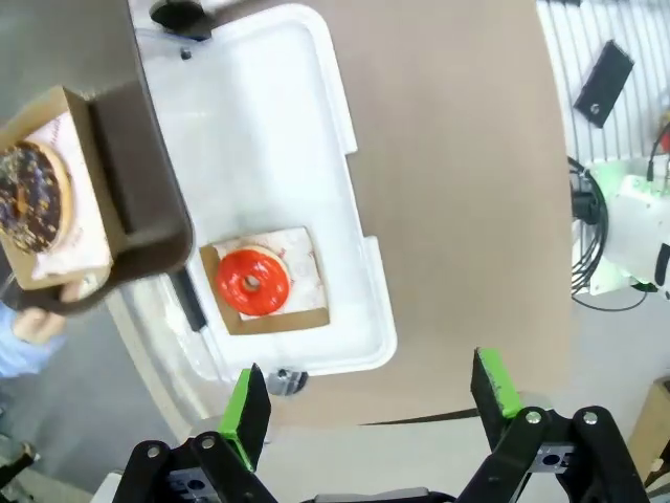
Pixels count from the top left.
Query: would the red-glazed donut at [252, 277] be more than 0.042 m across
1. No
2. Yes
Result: 2.
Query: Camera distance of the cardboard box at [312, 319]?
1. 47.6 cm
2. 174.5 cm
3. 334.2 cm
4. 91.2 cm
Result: 1.
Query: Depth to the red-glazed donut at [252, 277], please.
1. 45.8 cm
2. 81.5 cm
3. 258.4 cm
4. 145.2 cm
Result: 1.
